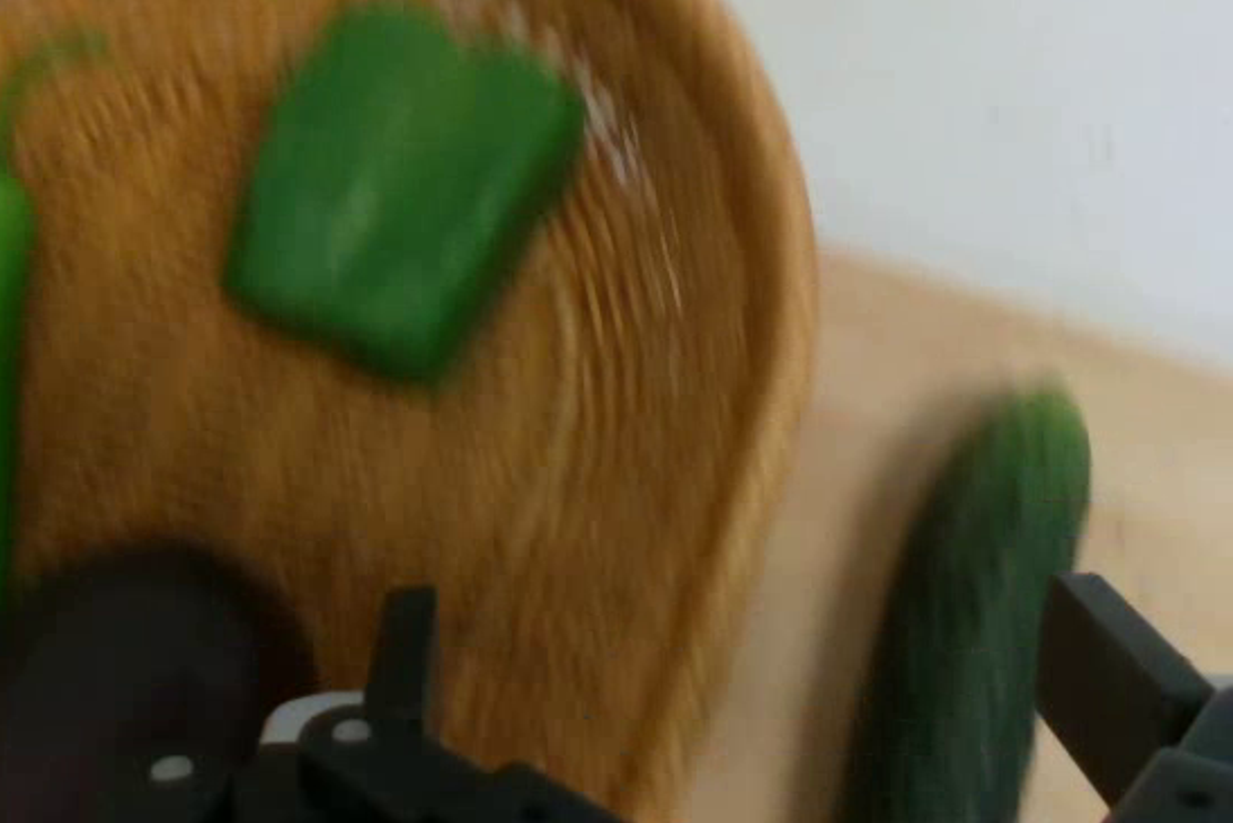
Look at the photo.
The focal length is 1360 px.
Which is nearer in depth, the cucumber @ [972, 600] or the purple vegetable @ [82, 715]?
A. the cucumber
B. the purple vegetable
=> B
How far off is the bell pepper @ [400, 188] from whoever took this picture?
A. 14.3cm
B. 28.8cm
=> B
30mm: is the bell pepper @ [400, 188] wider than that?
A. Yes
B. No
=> A
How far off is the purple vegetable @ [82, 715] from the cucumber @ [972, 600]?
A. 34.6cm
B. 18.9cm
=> B
